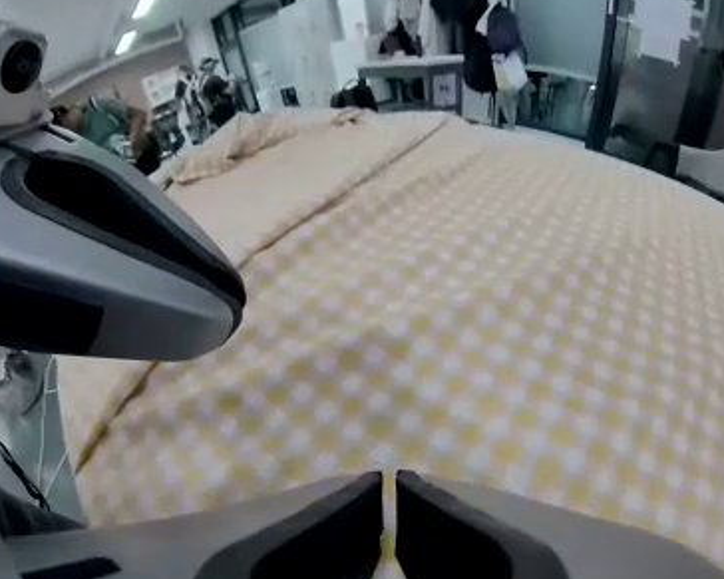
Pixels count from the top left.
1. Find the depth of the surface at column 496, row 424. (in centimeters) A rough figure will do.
13 centimeters or so.
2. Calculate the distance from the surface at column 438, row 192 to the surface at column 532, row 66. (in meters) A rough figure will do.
Roughly 3.16 meters in a straight line.
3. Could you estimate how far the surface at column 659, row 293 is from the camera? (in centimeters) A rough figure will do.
Its depth is about 17 centimeters.
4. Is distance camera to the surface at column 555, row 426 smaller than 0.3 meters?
yes
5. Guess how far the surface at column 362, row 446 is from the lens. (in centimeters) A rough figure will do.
About 13 centimeters.
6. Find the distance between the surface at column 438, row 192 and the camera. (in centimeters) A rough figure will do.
Roughly 31 centimeters.
